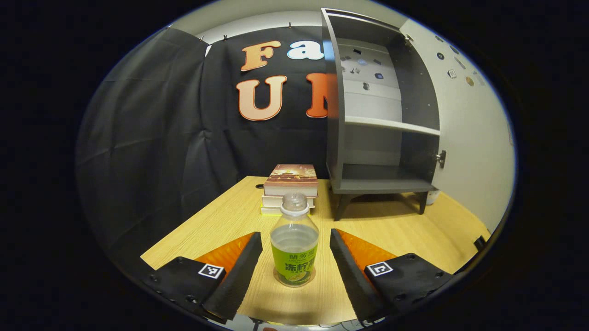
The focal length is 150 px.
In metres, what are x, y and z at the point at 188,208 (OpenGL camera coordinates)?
(-0.601, -0.267, -0.650)

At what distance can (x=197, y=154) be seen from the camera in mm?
739

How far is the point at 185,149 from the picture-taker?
0.661m

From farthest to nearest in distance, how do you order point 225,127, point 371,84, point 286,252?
point 225,127
point 371,84
point 286,252

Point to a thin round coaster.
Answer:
(312, 277)

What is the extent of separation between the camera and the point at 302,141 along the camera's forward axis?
2.592 ft

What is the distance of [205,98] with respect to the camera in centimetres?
72.4

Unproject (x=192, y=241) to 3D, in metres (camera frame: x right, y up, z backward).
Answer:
(-0.275, -0.228, -0.276)

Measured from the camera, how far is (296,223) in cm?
15.9

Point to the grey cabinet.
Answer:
[382, 128]

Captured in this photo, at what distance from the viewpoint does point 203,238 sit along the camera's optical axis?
301 mm

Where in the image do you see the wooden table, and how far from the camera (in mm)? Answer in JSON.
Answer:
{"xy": [395, 230], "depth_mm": 327}

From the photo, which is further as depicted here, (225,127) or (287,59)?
(225,127)

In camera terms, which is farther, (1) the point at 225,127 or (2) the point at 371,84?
(1) the point at 225,127

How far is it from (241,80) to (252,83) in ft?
0.326

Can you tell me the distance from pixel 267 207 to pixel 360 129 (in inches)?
19.75

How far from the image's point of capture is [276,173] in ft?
1.768

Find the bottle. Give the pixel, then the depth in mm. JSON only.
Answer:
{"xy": [294, 250], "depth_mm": 149}

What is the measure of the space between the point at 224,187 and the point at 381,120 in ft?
3.201

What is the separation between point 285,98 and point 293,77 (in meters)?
0.155

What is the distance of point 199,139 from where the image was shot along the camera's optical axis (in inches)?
29.37
